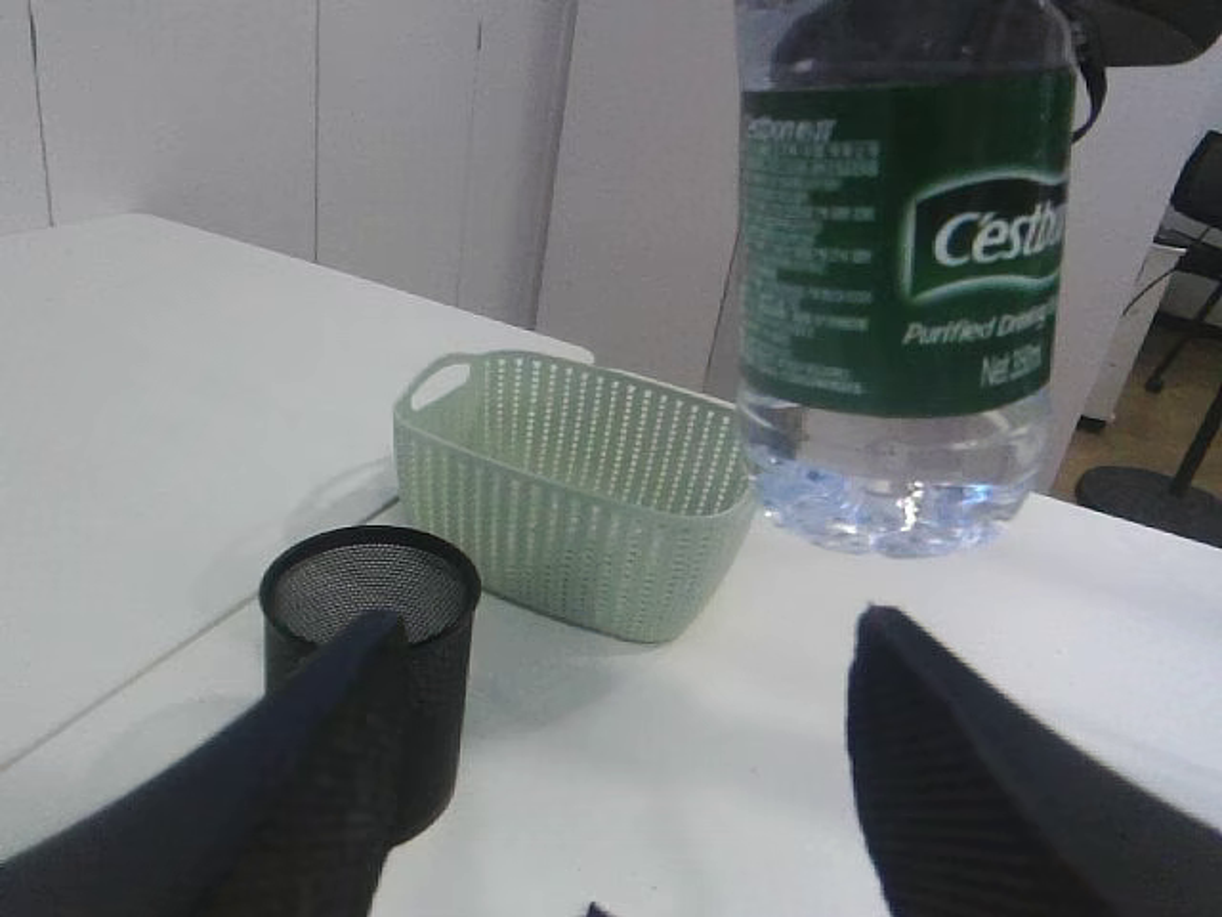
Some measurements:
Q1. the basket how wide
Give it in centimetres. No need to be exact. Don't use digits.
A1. twenty centimetres

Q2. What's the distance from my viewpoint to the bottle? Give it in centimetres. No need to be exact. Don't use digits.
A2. sixteen centimetres

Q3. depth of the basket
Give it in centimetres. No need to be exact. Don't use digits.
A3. forty-seven centimetres

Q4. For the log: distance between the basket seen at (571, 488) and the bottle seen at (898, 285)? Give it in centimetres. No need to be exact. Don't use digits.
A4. thirty-three centimetres

